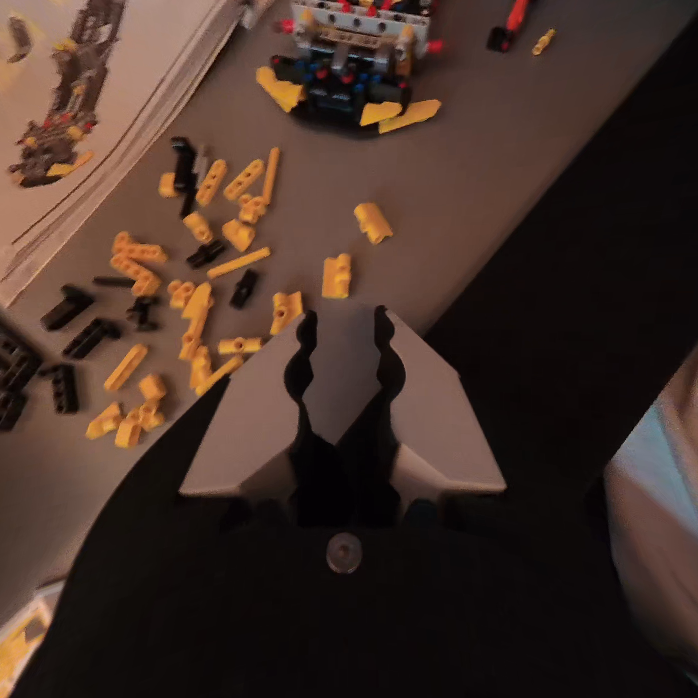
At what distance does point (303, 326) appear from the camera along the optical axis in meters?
0.123

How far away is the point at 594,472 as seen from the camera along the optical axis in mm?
130

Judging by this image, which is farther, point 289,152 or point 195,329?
point 289,152

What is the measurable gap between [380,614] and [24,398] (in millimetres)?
242

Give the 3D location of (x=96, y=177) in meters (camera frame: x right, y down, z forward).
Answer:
(-0.174, -0.118, 0.202)

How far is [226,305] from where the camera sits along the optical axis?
180 mm

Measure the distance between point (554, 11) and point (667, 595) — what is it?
38.1 cm

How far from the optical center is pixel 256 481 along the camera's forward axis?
65 millimetres

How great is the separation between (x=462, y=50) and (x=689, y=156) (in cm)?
14.8

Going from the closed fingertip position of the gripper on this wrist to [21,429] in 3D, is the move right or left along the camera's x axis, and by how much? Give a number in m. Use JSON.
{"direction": "left", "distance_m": 0.198}

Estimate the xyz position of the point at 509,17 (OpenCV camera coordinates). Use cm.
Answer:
(10.2, -21.1, 18.7)

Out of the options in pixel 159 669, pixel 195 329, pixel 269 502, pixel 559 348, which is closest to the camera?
pixel 159 669

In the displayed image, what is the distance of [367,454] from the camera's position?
14.1cm

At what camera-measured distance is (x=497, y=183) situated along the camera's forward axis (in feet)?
0.583

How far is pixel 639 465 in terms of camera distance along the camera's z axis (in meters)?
0.179

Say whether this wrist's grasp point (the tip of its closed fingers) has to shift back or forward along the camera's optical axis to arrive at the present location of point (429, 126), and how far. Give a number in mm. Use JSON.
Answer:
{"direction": "forward", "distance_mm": 36}

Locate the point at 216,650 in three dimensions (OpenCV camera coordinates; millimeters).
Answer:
(-18, 41, 40)

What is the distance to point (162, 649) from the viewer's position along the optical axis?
4.0cm

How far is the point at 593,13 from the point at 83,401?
16.00 inches

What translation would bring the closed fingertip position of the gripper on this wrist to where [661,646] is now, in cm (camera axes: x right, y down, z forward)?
(19.6, 20.1, 3.1)

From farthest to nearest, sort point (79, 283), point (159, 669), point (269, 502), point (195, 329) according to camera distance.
point (79, 283) > point (195, 329) > point (269, 502) > point (159, 669)

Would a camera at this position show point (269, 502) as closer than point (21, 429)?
Yes

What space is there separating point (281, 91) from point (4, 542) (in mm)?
312

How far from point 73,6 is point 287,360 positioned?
1.093 feet

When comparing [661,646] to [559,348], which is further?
[661,646]

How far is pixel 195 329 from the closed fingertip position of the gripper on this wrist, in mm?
91

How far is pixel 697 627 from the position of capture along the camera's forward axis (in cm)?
17.1
